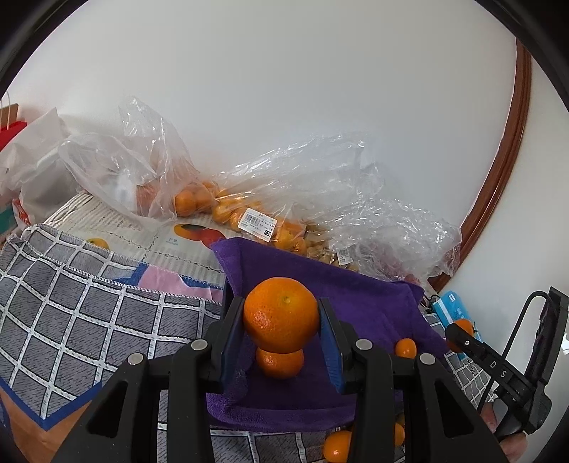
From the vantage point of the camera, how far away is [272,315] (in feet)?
0.318

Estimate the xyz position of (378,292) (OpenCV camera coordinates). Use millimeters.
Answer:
(166, 76, 343)

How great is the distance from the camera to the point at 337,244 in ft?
1.141

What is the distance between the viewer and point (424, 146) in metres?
0.393

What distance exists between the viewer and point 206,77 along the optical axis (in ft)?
0.925

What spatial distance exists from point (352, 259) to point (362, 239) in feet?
0.125

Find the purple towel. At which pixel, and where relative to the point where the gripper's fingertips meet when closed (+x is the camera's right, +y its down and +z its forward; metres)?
(373, 306), offset (0.152, 0.061, 0.195)

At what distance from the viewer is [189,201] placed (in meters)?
0.313

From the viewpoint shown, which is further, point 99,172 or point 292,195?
point 292,195

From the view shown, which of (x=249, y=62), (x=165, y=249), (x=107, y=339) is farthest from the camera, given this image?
(x=249, y=62)

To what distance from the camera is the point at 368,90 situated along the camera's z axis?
32.2cm

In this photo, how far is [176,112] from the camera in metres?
0.309

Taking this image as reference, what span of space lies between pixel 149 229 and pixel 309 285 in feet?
0.770

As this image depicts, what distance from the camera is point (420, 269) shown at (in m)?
0.470

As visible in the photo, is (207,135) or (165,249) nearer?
(165,249)

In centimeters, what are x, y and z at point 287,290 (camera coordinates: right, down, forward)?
(0.3, 2.1, 10.7)

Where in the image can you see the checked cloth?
[89,313]

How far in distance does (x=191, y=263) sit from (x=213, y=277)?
32mm

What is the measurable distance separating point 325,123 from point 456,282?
643mm
